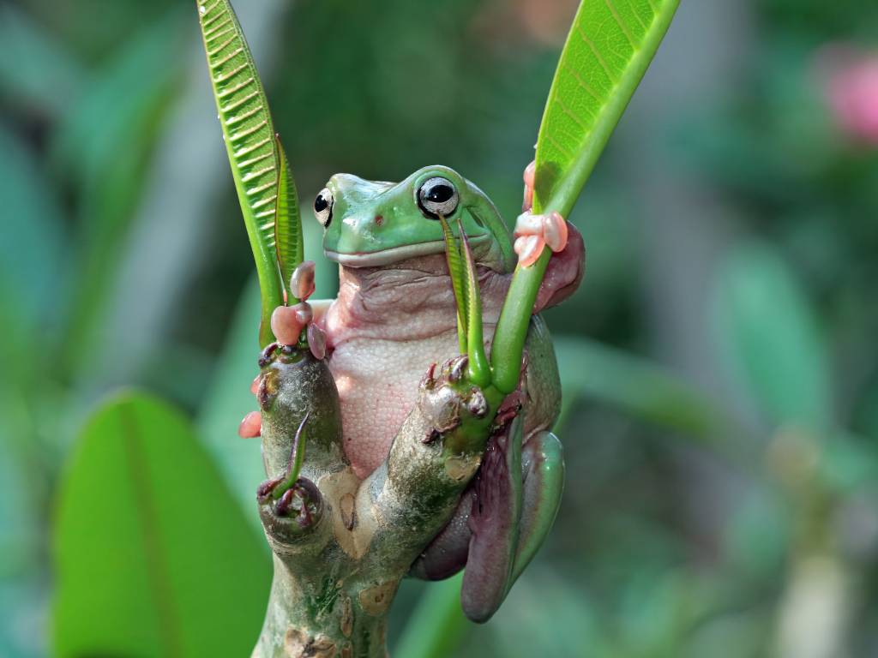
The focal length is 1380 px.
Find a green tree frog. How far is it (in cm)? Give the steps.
Position in the image: (424, 334)
Opposite edges: (389, 183), (498, 605)
Apparent size = sqrt((498 - 389)^2 + (605 - 183)^2) = 436 px
Real size: about 7.2 cm
Depth = focal length * real size / apparent size = 1380 * 7.2 / 436 = 22.8 cm
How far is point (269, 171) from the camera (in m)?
0.204
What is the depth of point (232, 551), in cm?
27.9
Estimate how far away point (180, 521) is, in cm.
27.6
